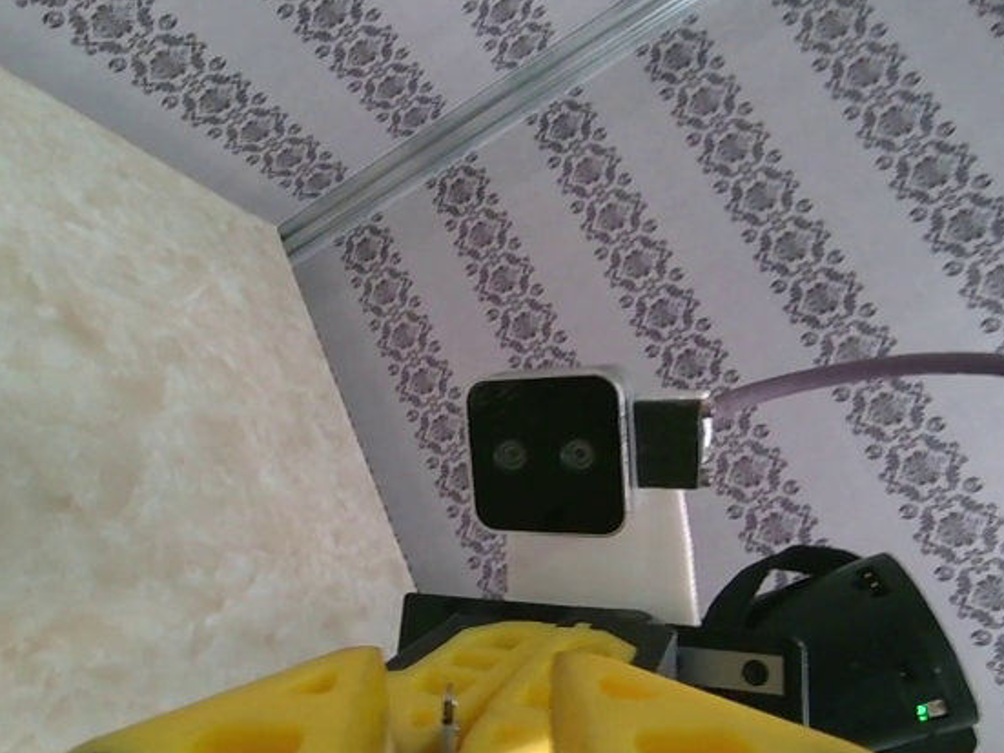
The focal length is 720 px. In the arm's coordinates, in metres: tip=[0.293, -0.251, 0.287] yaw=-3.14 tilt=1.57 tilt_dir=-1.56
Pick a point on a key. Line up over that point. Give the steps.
Key: pixel (443, 719)
Where the gripper would land: left of the image
Offset right in the image ≈ 0.016 m
Offset up in the image ≈ 0.013 m
Image right, in the arm's axes = (cos(yaw), sin(yaw)) = (cos(-3.14), sin(-3.14)) = (-1.000, -0.002)
Image up, in the arm's axes = (-sin(yaw), cos(yaw)) = (0.002, -1.000)
Move = offset right * image right + offset up * image up = 0.016 * (-1.000, -0.002) + 0.013 * (0.002, -1.000) = (-0.016, -0.013) m
Goal = tip + move = (0.293, -0.251) + (-0.016, -0.013) = (0.277, -0.264) m
Distance to move = sqrt((-0.016)^2 + (-0.013)^2) = 0.021 m
Already lined up (within 0.02 m)? 0.021 >= 0.02, so no
